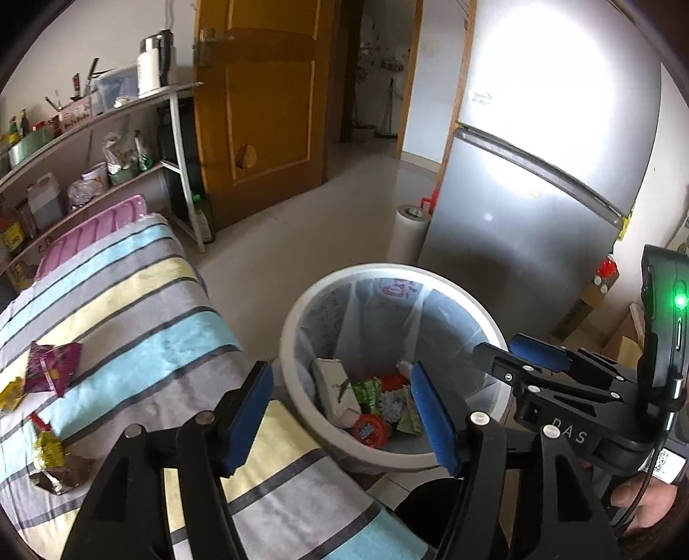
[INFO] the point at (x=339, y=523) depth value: 0.11 metres
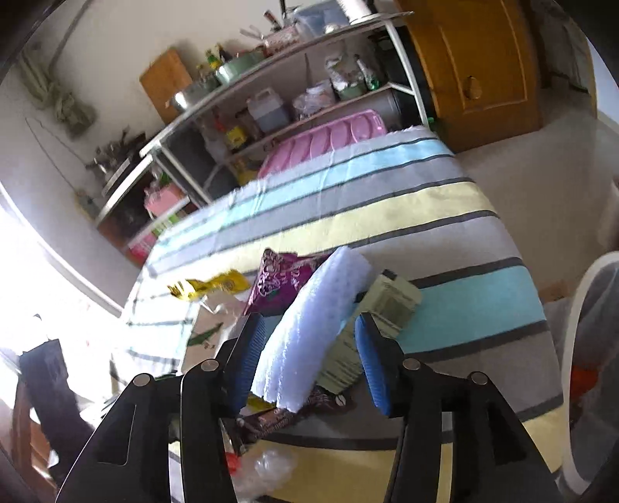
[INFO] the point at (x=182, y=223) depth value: 0.46 metres
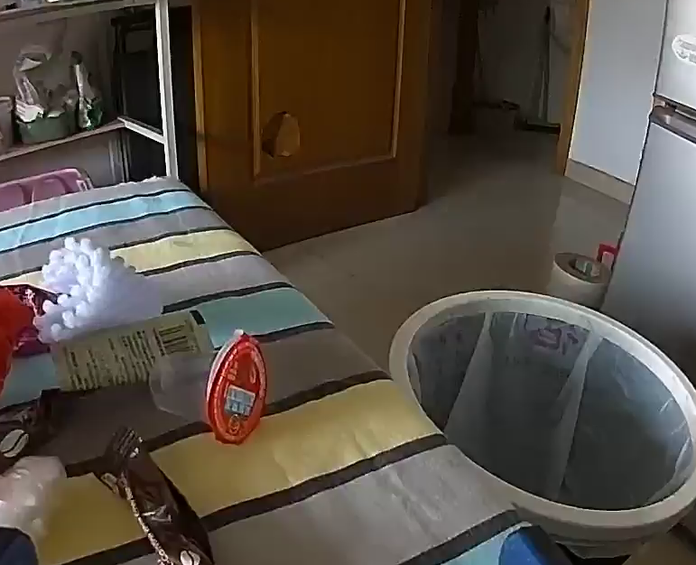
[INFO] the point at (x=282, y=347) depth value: 0.29 metres
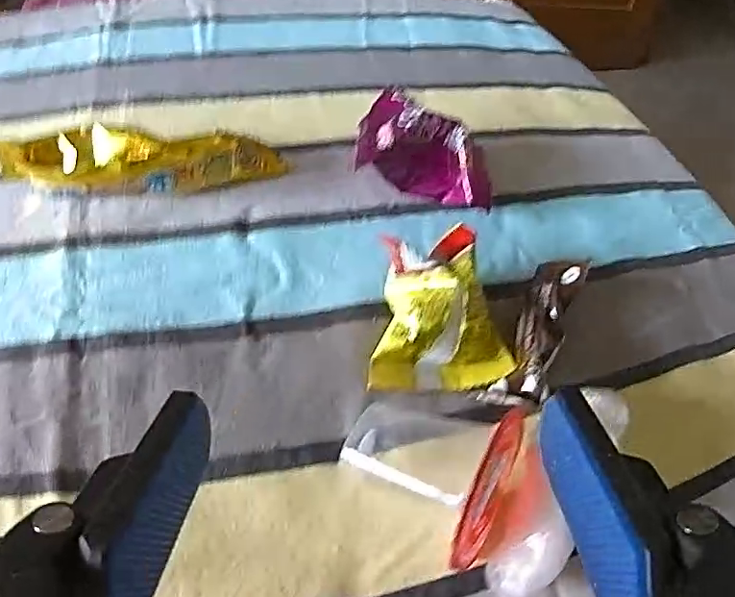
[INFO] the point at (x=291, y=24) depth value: 0.36 metres
